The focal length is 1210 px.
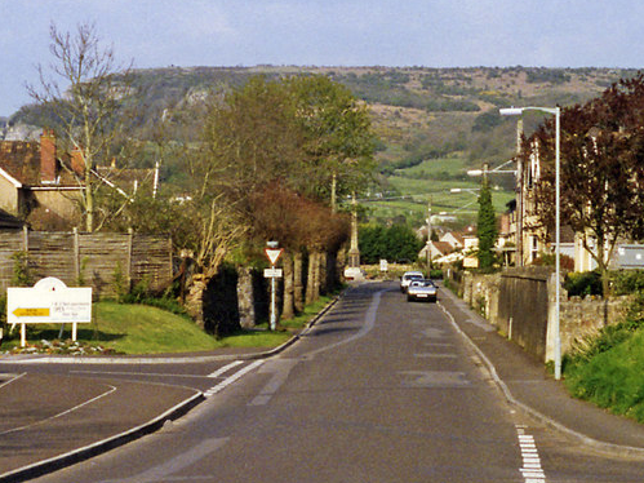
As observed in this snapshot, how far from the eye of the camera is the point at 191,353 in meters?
37.8

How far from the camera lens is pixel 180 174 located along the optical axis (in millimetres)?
59952

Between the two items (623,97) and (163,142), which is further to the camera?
(163,142)

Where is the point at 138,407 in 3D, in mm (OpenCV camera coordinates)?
(-3413, 3085, 22466)

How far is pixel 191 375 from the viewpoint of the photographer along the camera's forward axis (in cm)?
3115

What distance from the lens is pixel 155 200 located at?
51334 millimetres

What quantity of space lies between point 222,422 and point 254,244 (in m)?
41.9

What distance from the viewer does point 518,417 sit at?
2273 centimetres

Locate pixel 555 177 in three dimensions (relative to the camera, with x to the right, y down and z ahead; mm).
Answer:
(6289, -1725, 32572)

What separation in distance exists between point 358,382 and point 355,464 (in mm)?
12808

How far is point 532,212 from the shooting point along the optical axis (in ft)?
122

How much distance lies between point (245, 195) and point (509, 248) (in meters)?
23.3

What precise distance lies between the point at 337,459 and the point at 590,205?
748 inches

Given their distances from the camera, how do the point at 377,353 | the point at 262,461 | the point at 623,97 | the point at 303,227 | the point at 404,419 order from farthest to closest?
the point at 303,227 > the point at 377,353 > the point at 623,97 > the point at 404,419 > the point at 262,461

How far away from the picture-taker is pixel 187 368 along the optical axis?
109 feet

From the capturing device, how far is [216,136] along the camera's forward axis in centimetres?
5962

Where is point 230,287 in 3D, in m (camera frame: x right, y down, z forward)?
(-3.93, 1.96, 51.69)

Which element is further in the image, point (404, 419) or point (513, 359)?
point (513, 359)

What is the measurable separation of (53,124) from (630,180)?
93.8ft

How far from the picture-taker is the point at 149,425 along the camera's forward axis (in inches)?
786

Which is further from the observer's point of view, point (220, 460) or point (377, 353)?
point (377, 353)

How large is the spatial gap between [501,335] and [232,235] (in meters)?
11.8

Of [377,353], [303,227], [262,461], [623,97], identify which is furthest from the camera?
[303,227]
